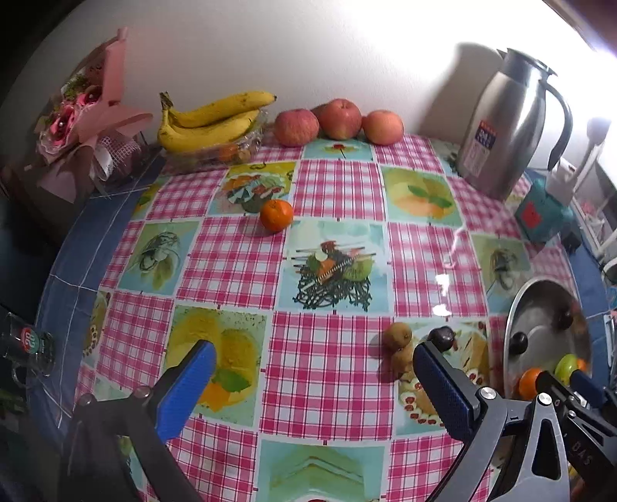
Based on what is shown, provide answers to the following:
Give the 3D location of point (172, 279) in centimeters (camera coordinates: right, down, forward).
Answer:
(-17.5, 0.9, 26.0)

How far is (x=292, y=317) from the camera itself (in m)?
0.23

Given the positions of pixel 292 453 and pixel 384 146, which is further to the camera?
pixel 384 146

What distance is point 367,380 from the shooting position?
0.20 m

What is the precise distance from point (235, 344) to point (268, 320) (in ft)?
0.14

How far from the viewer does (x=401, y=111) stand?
1.185 ft

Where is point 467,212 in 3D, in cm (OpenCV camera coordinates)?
(23.2, -8.9, 29.1)

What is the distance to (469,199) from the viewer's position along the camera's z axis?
30.4cm

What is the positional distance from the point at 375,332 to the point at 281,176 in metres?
0.25

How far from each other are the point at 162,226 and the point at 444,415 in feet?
1.26

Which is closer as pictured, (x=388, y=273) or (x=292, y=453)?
(x=292, y=453)

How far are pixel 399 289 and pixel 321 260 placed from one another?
3.62 inches

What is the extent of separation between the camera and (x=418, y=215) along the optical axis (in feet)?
0.95

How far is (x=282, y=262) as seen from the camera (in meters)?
0.27

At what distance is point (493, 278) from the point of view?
0.24 metres

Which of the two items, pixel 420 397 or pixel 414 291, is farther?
pixel 414 291

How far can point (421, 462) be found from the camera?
15.3 cm
